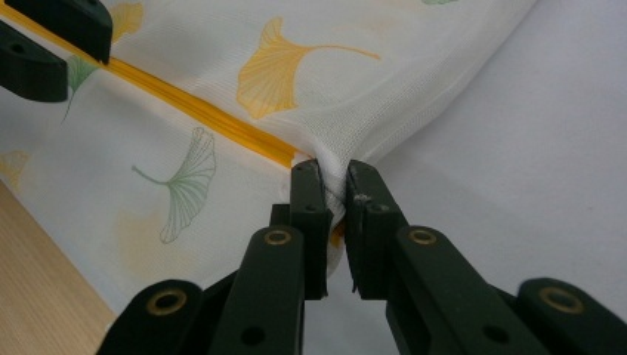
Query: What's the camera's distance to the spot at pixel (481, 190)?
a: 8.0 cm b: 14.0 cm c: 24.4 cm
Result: b: 14.0 cm
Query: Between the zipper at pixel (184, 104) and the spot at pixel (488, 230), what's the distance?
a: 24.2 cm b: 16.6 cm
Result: b: 16.6 cm
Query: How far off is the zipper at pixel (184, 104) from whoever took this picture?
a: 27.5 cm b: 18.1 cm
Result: b: 18.1 cm
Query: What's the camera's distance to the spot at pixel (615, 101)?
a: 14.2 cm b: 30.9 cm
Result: a: 14.2 cm
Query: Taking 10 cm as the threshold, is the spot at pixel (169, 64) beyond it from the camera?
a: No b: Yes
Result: b: Yes
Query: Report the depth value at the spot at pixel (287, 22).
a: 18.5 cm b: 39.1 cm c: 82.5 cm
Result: a: 18.5 cm
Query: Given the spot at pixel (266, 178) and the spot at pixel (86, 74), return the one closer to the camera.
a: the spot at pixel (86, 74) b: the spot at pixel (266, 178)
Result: b: the spot at pixel (266, 178)
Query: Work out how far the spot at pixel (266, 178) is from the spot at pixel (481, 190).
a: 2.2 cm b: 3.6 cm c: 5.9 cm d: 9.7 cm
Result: d: 9.7 cm
